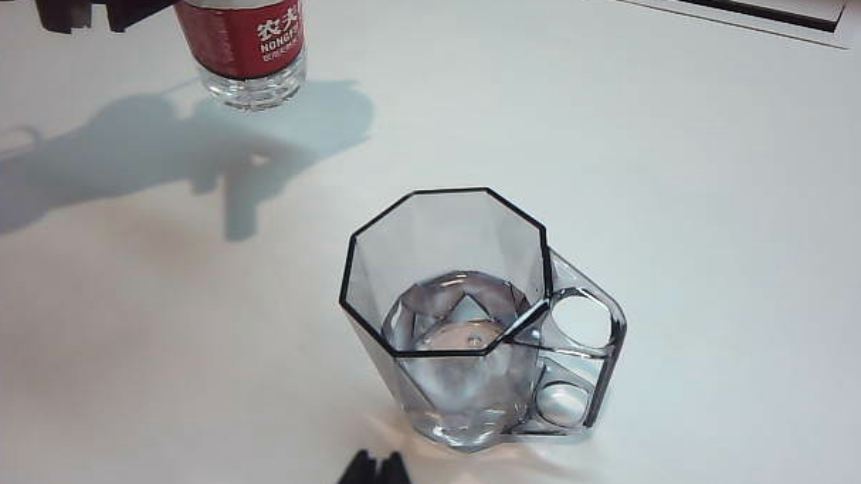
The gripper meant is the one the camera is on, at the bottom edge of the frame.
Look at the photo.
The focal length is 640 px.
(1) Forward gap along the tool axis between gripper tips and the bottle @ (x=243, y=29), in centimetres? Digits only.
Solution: 25.6
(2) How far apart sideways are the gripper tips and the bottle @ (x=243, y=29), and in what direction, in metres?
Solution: 0.093 left
